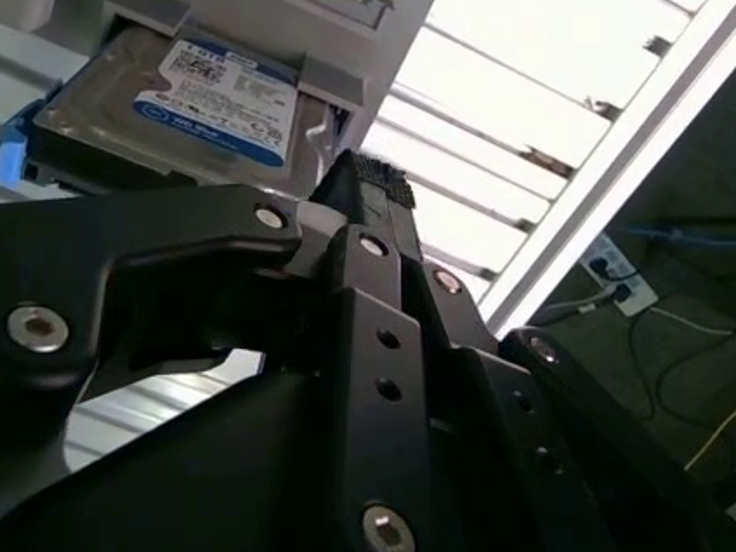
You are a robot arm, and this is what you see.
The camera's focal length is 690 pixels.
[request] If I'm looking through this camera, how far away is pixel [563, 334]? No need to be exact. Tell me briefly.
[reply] Looking through the camera, pixel [563, 334] is about 1.6 m away.
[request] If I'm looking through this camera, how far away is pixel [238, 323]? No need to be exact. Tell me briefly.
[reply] Looking through the camera, pixel [238, 323] is about 0.1 m away.
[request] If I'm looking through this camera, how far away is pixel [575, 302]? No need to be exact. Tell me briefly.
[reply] Looking through the camera, pixel [575, 302] is about 1.5 m away.
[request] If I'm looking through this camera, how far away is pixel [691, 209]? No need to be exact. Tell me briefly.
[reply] Looking through the camera, pixel [691, 209] is about 1.4 m away.
